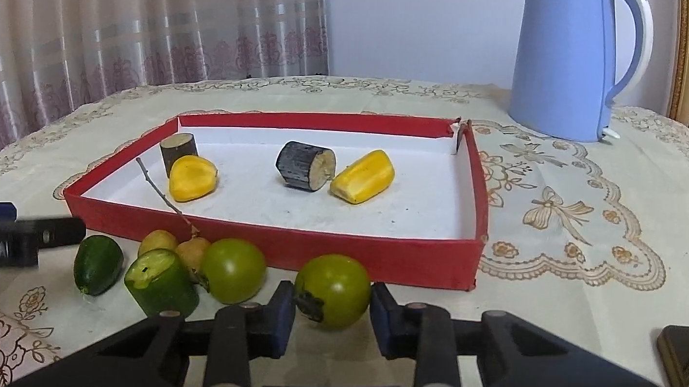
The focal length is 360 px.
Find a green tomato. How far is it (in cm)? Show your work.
Pixel: (333, 290)
Edges: (332, 254), (332, 330)
Span in pixels = 330 - 254 = 76 px
Actual span ~ 3.0 cm
Distance from the camera = focal length * actual span / span in pixels = 360 * 3.0 / 76 = 14.2 cm
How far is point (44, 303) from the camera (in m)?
0.179
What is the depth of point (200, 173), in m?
0.286
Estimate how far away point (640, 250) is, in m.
0.199
